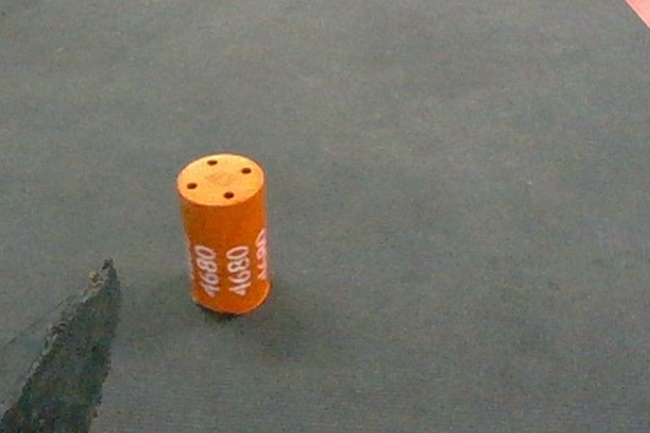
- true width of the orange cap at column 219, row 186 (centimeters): 4.1
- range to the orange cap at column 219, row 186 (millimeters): 364
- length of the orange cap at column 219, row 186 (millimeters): 88
